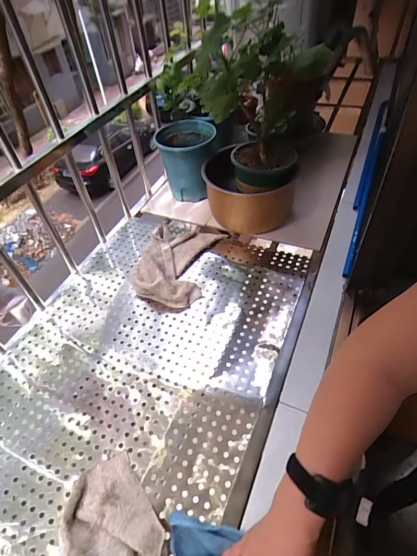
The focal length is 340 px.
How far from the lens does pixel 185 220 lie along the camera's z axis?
0.917 m

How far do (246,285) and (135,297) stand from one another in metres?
0.246

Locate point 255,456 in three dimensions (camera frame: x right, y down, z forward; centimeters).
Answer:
(7.2, 27.5, 51.8)

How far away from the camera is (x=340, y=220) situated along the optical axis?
35.88 inches

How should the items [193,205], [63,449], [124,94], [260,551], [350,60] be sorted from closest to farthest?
[260,551]
[63,449]
[124,94]
[193,205]
[350,60]

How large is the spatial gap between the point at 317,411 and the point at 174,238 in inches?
21.46

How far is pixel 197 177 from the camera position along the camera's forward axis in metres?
0.881

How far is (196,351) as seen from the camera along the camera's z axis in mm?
650

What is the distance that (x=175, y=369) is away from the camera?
627 mm

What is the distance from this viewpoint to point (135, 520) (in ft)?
1.501

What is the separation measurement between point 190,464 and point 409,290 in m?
0.402

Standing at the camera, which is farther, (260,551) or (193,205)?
(193,205)

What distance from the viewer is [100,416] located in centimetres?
58.1

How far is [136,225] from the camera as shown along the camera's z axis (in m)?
0.908

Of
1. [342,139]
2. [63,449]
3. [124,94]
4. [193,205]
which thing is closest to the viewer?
[63,449]

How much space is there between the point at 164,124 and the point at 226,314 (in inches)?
22.08

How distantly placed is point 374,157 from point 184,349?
833 millimetres

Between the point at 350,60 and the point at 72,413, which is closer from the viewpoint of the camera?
the point at 72,413

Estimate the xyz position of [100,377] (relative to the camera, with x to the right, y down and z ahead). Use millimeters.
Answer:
(-201, 184, 625)

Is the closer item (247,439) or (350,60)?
(247,439)

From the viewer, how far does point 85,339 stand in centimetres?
68.8

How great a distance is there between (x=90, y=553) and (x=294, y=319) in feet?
1.592

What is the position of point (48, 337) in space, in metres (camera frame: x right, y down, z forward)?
(-0.328, 0.123, 0.692)
